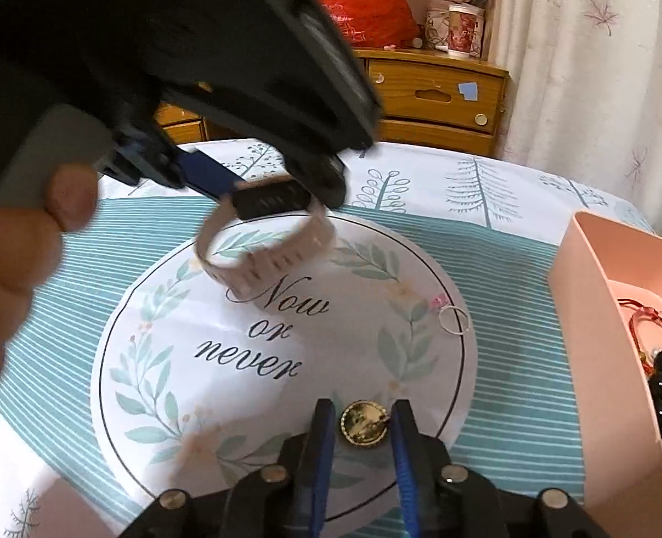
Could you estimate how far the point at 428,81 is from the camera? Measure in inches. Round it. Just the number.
28
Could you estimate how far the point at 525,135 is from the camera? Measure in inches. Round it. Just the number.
22
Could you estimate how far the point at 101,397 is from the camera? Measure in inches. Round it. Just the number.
5
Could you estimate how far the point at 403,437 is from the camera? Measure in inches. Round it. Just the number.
3
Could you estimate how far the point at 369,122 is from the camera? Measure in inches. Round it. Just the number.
4
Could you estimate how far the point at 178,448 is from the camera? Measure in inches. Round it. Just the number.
5
